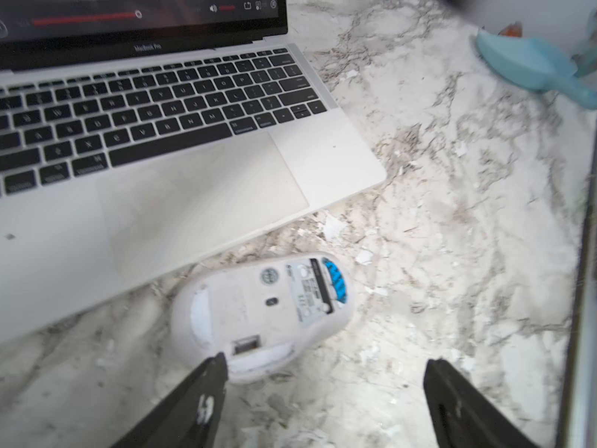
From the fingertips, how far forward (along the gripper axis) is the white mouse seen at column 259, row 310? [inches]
1.8 in
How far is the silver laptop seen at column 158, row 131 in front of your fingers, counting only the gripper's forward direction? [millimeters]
163 mm
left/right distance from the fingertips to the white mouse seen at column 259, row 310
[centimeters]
3.7 cm left
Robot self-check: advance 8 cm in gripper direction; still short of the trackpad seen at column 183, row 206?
yes
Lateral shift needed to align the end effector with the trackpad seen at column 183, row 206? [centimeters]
10.7 cm left
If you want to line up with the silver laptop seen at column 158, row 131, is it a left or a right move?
left
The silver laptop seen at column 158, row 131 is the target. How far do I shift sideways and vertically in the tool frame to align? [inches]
5.6 in left, 2.4 in up
